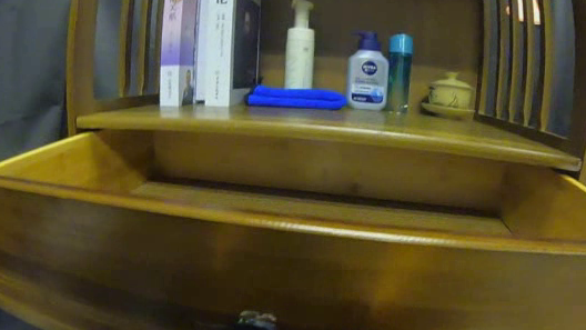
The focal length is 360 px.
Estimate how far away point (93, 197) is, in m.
0.147
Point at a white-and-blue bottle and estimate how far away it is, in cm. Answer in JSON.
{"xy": [367, 75], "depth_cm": 50.0}
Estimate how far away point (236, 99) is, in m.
0.490
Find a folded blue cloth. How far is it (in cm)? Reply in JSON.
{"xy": [294, 97], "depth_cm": 48.1}
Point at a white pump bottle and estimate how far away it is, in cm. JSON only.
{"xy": [300, 49], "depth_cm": 50.8}
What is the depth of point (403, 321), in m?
0.137
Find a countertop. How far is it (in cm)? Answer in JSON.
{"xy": [336, 128], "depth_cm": 30.9}
